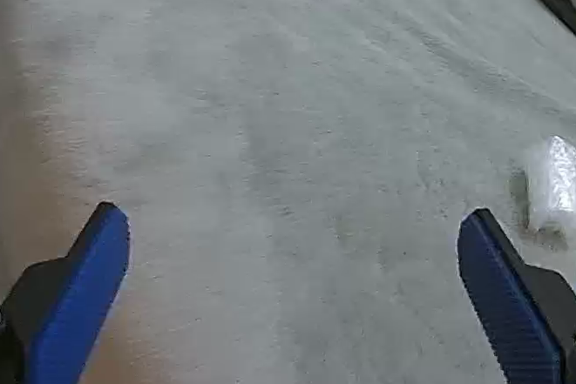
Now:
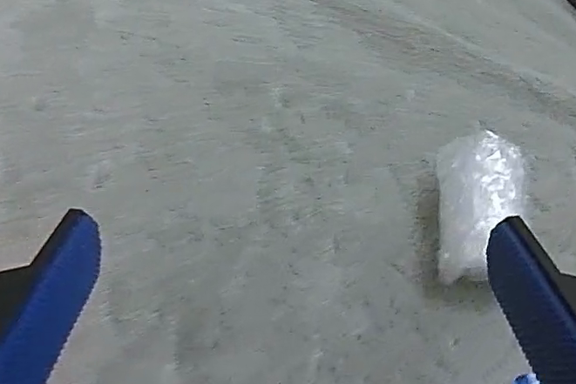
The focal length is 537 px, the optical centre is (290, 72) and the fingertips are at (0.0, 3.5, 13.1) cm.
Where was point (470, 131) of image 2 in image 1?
[543, 139]
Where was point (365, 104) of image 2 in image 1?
[469, 122]
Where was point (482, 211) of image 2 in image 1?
[557, 185]
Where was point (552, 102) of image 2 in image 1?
out of view
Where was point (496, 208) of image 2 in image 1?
[564, 184]
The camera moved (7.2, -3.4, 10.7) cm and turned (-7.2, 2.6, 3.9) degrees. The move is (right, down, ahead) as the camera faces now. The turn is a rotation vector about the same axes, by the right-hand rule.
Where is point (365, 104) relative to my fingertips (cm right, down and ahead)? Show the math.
Same point in image 1: (469, 122)
Lens distortion: too large to triangulate
Depth: about 24.8 cm
Right of the camera = (x - centre x) * depth / focal length = (365 - 290) * 24.8 / 537 = 3.5 cm
Down from the camera = (y - centre y) * depth / focal length = (104 - 72) * 24.8 / 537 = 1.5 cm
Offset = (right, down, depth) - fingertips = (3.5, 1.5, 24.8) - (0.0, 3.5, 13.1) = (3.5, -2.0, 11.7) cm
Between the fingers? no
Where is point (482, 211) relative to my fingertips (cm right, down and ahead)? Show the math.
Same point in image 1: (557, 185)
Lens distortion: large, but it mostly cancels out here
Corrected for the turn = (557, 185) rotated by (7.2, -2.6, -3.9) degrees = (528, 98)
Shift in y = 98 - 211 = -113 px
Pixels from centre = 98 - 72 = 26 px
Depth = (focal length * move down - pixels from centre * move ahead) / shift = (537 * (-3.4) - 26 * 10.7) / (-113) = (-1825.8 - 278.2) / (-113) = -2104 / (-113) = 18.6 cm
Right of the camera: about 7.2 cm
Down from the camera: about 5.2 cm
Offset = (right, down, depth) - fingertips = (7.2, 5.2, 18.6) - (0.0, 3.5, 13.1) = (7.2, 1.7, 5.5) cm
Between the fingers? no
